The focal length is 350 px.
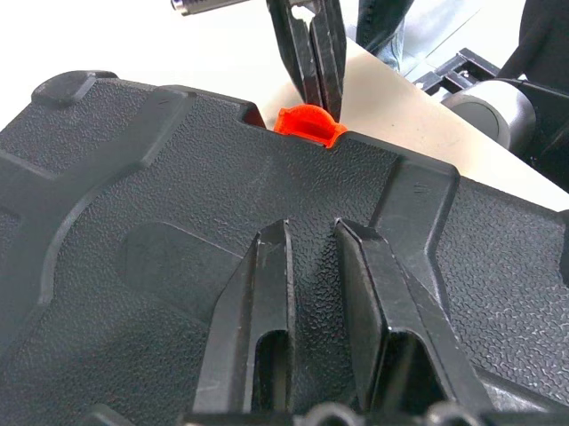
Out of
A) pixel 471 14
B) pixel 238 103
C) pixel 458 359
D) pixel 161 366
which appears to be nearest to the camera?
pixel 458 359

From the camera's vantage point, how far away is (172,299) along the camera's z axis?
102 millimetres

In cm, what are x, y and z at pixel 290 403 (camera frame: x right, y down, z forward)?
(0.1, 3.5, 6.4)

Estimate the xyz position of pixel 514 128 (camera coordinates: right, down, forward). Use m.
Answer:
(0.200, -0.075, 0.306)

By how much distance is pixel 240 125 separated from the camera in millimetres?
135

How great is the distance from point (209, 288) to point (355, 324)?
0.045 metres

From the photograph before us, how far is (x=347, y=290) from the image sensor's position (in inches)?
3.37

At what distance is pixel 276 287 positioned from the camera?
0.067 meters

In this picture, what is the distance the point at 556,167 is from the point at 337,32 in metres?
0.262

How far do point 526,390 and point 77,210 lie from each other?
0.468 feet

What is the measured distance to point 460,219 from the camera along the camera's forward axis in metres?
0.108

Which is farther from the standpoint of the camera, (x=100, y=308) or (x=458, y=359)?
(x=100, y=308)

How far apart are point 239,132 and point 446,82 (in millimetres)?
773

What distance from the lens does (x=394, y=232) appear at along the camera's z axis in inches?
4.22

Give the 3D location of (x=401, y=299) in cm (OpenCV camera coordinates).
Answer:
(2.1, 1.6, 6.5)

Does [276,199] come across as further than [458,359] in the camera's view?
Yes

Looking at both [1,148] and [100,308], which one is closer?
[100,308]

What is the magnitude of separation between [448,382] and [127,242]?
99mm

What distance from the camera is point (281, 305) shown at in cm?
6.4

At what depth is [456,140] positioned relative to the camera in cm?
18.3

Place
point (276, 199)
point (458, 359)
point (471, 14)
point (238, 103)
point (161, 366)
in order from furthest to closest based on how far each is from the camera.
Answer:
point (471, 14) → point (238, 103) → point (276, 199) → point (161, 366) → point (458, 359)

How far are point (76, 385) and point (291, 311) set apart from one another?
73 mm

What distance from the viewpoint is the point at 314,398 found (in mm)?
84
